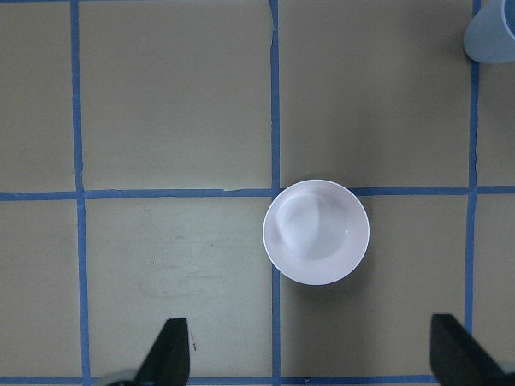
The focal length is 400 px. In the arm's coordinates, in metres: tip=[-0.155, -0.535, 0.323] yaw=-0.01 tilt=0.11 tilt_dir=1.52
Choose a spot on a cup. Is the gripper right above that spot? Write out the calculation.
Cup: at (506, 31)
Spot straight below the gripper: (287, 227)
Offset right in the image ≈ 0.209 m
Offset up in the image ≈ 0.196 m
Image right, in the arm's axes = (cos(yaw), sin(yaw)) = (cos(-0.01), sin(-0.01)) = (1.000, -0.010)
Image up, in the arm's axes = (-sin(yaw), cos(yaw)) = (0.010, 1.000)
Move = offset right × image right + offset up × image up = 0.209 × (1.000, -0.010) + 0.196 × (0.010, 1.000) = (0.211, 0.194) m
New position = tip + move = (-0.155, -0.535) + (0.211, 0.194) = (0.056, -0.341) m
Length of the move = √(0.211² + 0.194²) = 0.287 m
Lined up (within 0.02 m)? 0.287 ≥ 0.02, so no
